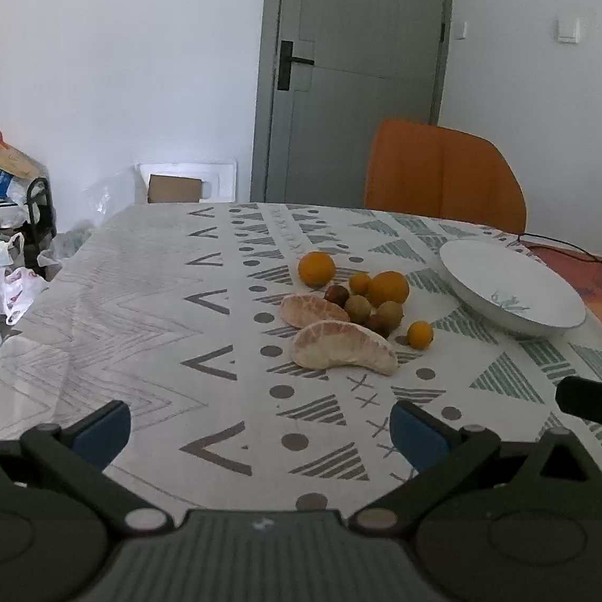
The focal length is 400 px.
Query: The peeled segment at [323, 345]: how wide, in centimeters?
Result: 3.5 cm
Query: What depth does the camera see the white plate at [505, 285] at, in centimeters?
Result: 43.8 cm
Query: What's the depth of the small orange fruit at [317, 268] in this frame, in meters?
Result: 0.395 m
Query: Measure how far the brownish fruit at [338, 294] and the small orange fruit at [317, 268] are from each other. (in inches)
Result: 1.8 in
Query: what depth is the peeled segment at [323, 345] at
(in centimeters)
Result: 30.6 cm
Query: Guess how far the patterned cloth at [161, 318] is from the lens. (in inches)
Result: 13.4 in
